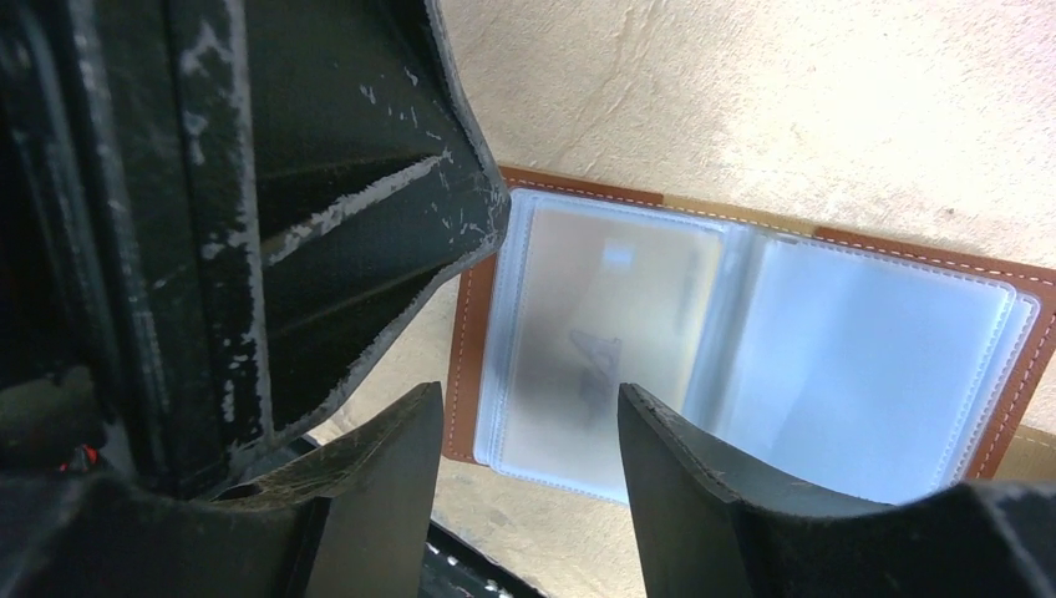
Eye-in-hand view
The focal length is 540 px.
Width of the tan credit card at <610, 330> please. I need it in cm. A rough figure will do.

~6 cm

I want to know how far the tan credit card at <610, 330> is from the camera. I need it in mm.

~167 mm

